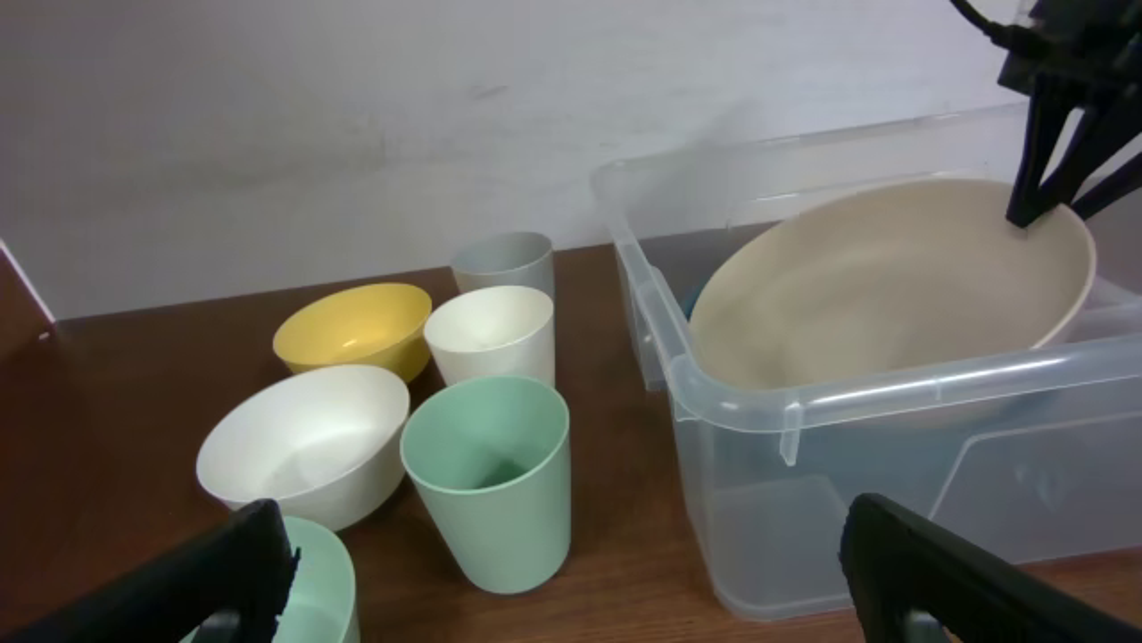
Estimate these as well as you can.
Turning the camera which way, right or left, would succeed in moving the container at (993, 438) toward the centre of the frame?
Right

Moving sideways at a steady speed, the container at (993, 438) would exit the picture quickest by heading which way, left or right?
Right

